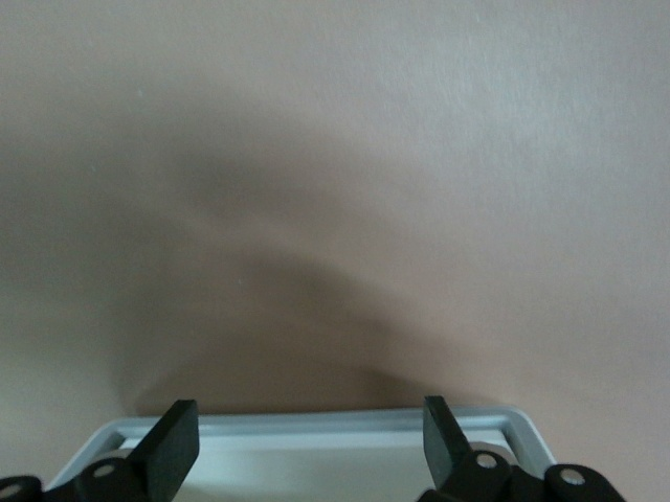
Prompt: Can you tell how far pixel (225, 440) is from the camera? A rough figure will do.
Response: approx. 26 cm

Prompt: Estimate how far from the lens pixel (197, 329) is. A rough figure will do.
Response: approx. 26 cm

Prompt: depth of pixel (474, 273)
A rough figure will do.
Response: approx. 23 cm

